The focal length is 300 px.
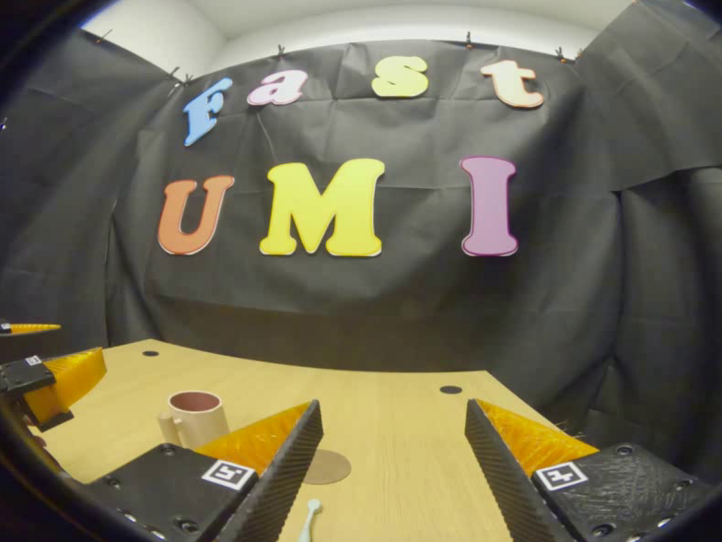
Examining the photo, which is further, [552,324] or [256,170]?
[256,170]

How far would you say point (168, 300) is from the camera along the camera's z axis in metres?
0.856

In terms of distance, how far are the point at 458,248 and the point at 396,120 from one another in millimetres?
504

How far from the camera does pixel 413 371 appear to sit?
2.380 ft

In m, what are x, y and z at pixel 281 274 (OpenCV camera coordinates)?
(-0.219, 0.010, 0.790)

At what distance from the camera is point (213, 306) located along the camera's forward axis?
81.8 cm

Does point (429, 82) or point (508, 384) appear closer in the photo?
point (508, 384)

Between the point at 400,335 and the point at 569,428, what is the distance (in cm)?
63.7

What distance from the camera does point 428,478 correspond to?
28.1 cm

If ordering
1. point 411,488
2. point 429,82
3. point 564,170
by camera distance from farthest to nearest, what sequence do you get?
point 429,82
point 564,170
point 411,488

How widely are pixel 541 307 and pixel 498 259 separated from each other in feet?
0.613

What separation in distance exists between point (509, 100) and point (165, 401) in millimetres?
1337

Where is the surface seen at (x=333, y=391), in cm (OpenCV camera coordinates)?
(-6.7, 30.1, 60.5)

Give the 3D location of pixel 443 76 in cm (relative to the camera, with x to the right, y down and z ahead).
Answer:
(26.4, -78.6, 80.2)

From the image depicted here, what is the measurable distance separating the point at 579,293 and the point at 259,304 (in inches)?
34.65

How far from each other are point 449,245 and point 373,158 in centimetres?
36.5

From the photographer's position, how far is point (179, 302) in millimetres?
844

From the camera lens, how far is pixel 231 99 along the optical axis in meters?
0.951

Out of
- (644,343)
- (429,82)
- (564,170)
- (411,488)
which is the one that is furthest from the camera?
(429,82)

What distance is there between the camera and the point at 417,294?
72.1 cm

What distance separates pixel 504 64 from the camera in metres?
0.748

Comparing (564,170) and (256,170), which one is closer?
(564,170)

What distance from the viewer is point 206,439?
10.93 inches
